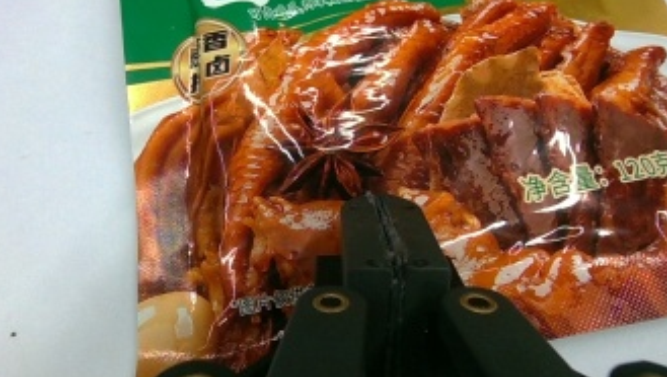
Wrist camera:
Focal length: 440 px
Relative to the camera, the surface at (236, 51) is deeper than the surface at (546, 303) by 0.029 m.
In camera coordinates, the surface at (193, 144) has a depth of 0.125 m.
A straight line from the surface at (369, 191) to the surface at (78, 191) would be 0.087 m long.
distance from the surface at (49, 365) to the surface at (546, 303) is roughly 0.126 m
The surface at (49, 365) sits 0.111 m from the camera.
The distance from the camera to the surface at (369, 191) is 0.113 m.
